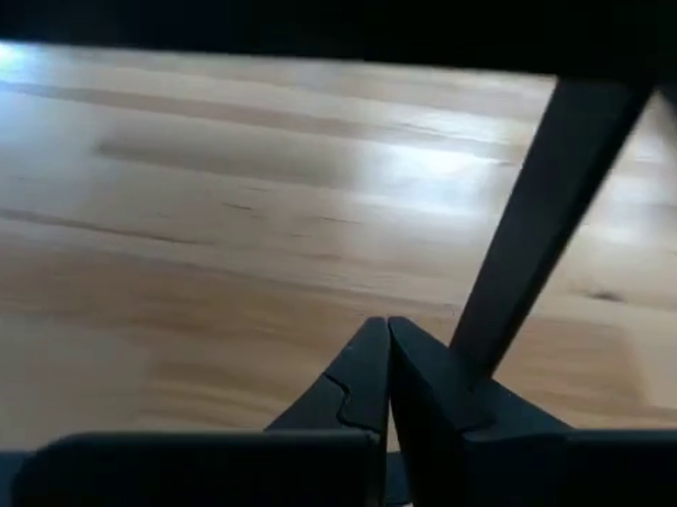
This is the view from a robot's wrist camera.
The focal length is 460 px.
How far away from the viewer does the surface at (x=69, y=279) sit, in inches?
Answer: about 6.8 inches
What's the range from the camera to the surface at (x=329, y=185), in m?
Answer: about 0.220 meters
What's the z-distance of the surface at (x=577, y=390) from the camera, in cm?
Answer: about 15.6 centimeters
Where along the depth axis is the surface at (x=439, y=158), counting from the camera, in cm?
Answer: about 24.2 centimeters
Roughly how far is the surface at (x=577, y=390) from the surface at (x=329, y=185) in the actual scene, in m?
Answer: about 0.135 meters
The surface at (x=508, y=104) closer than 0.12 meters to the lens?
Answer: no
